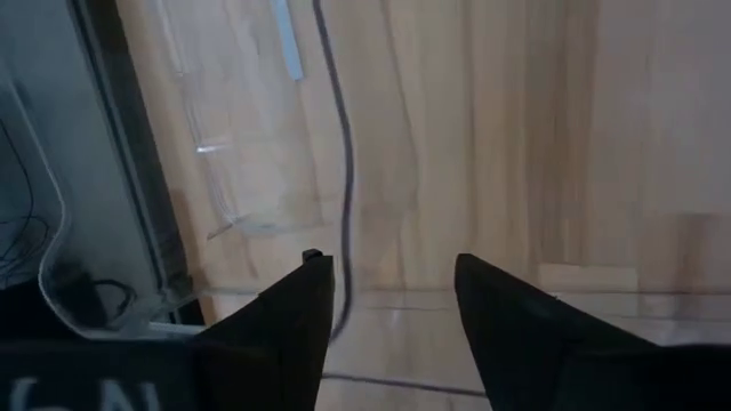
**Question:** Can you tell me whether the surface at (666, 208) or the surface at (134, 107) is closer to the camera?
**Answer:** the surface at (666, 208)

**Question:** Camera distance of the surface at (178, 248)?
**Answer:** 26.5 centimeters

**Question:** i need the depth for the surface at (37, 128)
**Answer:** 27.5 centimeters

